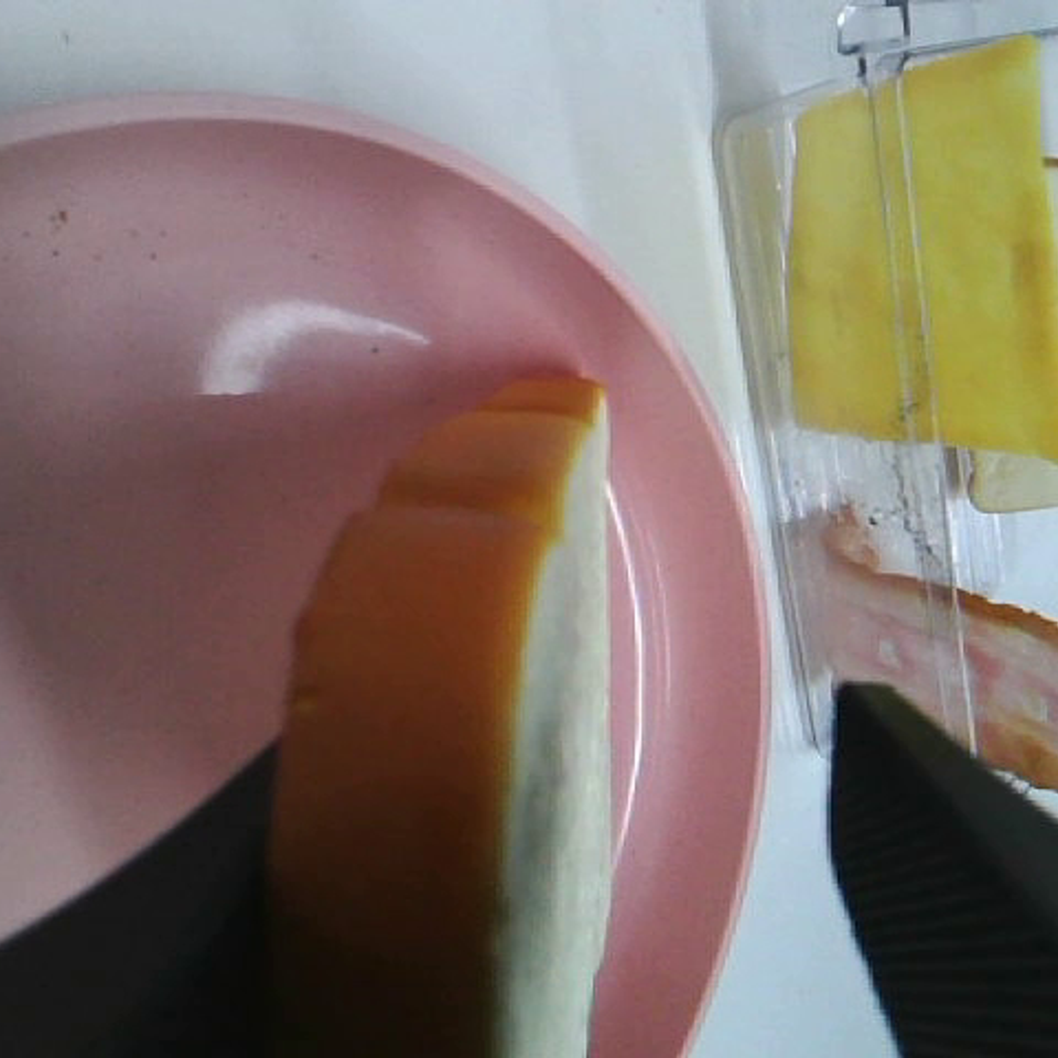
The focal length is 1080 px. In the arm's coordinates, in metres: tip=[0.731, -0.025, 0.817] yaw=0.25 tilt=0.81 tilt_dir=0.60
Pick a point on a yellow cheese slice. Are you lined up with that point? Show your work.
Yellow cheese slice: at (999, 373)
Going straight down, the gripper lands at: (236, 630)
Gap right in the picture ≈ 0.133 m
Gap up in the picture ≈ 0.044 m
Picture right, in the arm's axes = (cos(yaw), sin(yaw)) = (cos(0.25), sin(0.25)) = (0.969, 0.247)
Picture up, in the arm's axes = (-sin(yaw), cos(yaw)) = (-0.247, 0.969)
Move = gap right * picture right + gap up * picture up = 0.133 * (0.969, 0.247) + 0.044 * (-0.247, 0.969) = (0.118, 0.075) m
Goal = tip + move = (0.731, -0.025) + (0.118, 0.075) = (0.849, 0.050) m
Length of the move = sqrt(0.118^2 + 0.075^2) = 0.140 m
Lined up (within 0.02 m)? 0.140 >= 0.02, so no
